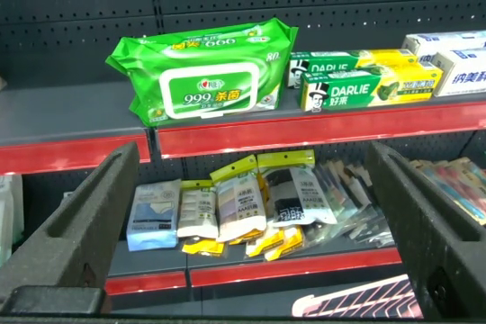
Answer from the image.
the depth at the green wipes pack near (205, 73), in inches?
12.8 inches.
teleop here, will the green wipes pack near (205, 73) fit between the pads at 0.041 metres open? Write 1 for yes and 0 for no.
0
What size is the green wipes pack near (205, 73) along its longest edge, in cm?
17.7 centimetres.
